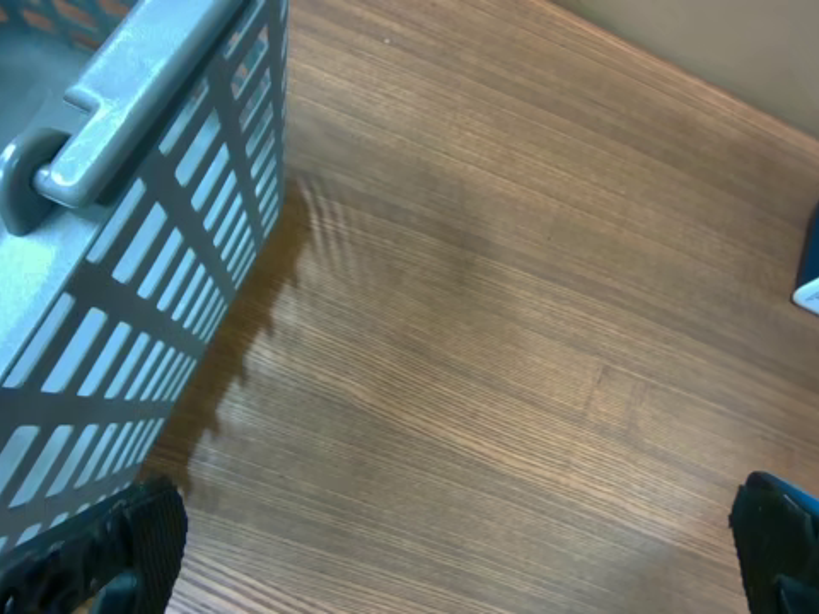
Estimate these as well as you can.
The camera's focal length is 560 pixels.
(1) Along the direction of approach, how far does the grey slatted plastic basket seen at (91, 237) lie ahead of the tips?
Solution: 35 mm.
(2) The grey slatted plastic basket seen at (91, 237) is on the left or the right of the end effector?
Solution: Left.
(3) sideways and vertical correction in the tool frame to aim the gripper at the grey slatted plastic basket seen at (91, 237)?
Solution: 74 mm left / 36 mm up.
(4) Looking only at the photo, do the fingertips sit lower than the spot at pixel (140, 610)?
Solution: No.
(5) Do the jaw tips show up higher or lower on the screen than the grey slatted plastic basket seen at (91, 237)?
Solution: Lower.
